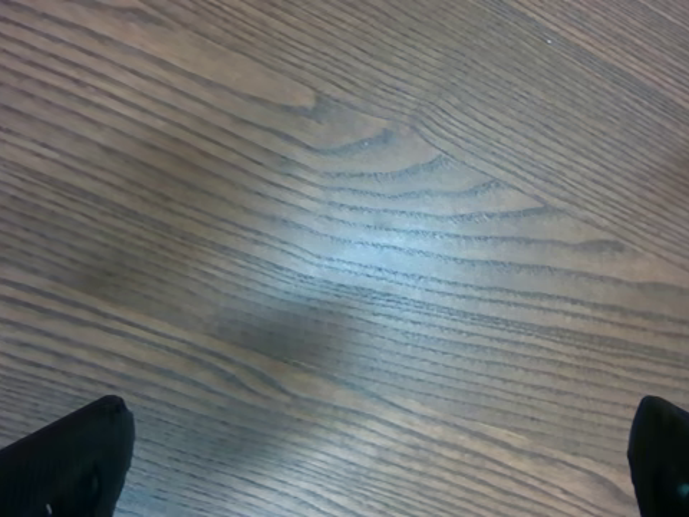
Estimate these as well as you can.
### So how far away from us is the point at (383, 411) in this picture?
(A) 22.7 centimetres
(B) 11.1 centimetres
A

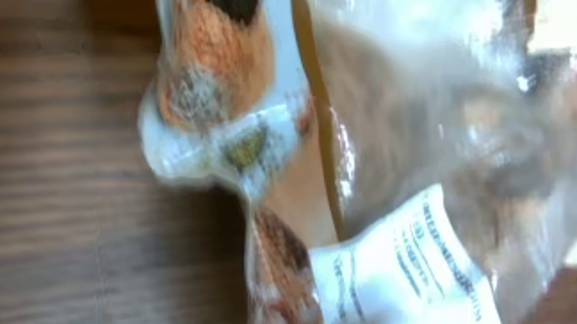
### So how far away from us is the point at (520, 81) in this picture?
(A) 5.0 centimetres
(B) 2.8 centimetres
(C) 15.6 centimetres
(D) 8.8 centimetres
C

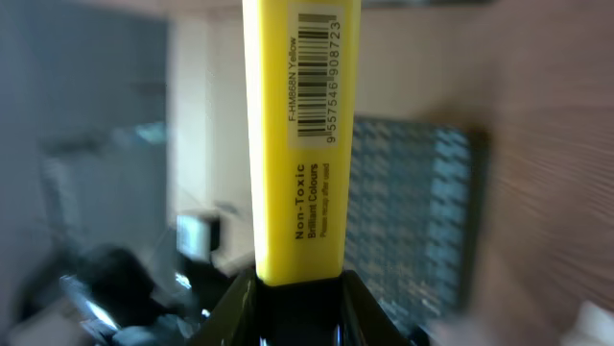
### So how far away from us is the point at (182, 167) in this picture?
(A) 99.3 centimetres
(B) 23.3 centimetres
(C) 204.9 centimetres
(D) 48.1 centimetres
A

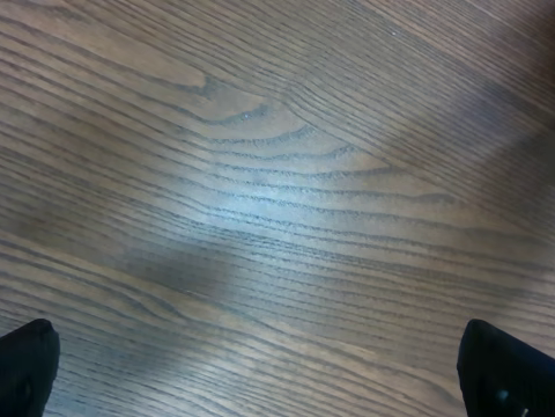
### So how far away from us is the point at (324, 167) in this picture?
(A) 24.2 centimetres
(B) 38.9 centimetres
A

